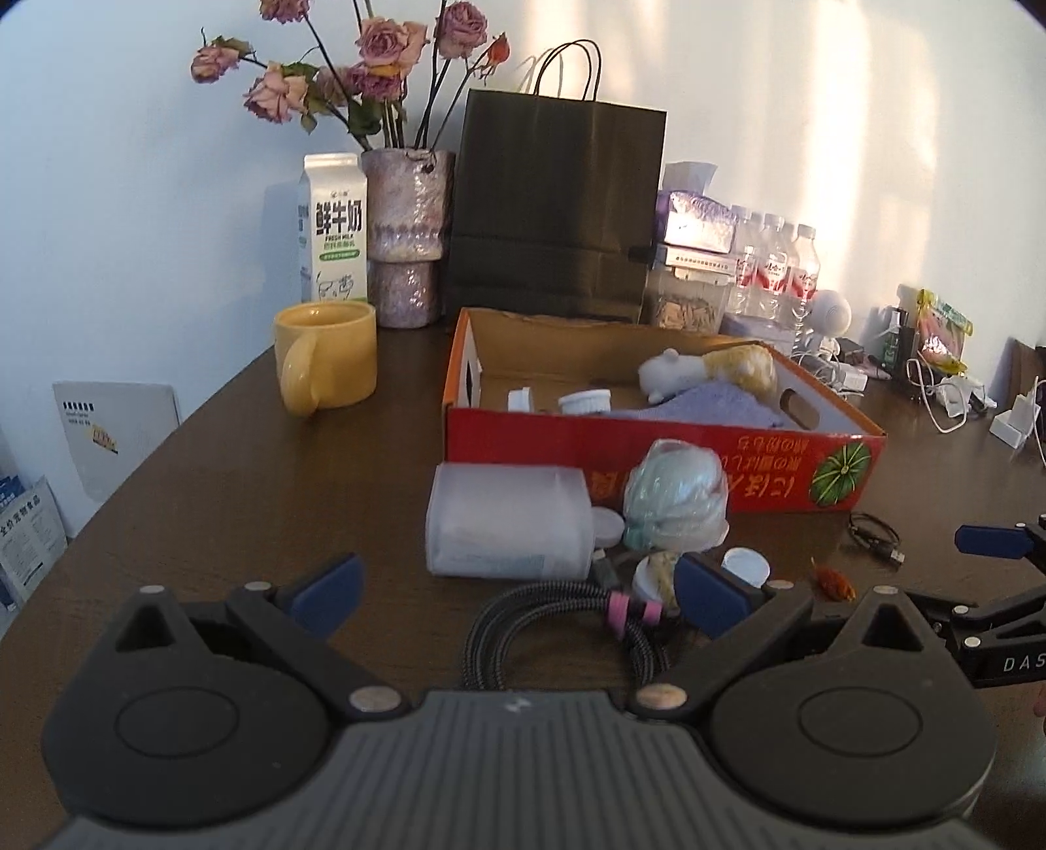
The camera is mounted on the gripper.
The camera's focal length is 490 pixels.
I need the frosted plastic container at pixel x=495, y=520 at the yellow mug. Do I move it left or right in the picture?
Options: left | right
left
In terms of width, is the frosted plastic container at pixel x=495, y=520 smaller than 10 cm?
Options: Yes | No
Yes
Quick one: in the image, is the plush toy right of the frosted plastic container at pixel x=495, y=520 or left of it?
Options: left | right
right
